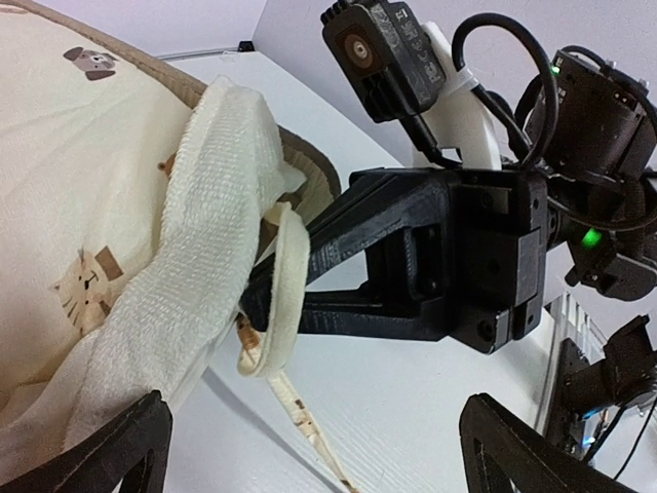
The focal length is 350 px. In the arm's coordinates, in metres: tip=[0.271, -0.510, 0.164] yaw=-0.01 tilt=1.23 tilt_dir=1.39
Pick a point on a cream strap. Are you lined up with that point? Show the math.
Cream strap: at (265, 354)
Where the gripper would land, going straight down: (220, 461)
Gap right in the image ≈ -0.014 m, ignoring height (the point only appears right of the landing spot because of the viewpoint)
Gap up in the image ≈ 0.024 m
Image right, in the arm's axes = (cos(yaw), sin(yaw)) = (cos(-0.01), sin(-0.01)) = (1.000, -0.010)
Image up, in the arm's axes = (-sin(yaw), cos(yaw)) = (0.010, 1.000)
Move = gap right × image right + gap up × image up = -0.014 × (1.000, -0.010) + 0.024 × (0.010, 1.000) = (-0.014, 0.024) m
Target = tip + move = (0.271, -0.510) + (-0.014, 0.024) = (0.257, -0.486) m
Length of the move = √((-0.014)² + 0.024²) = 0.028 m
Lined up (within 0.02 m)? 0.028 ≥ 0.02, so no
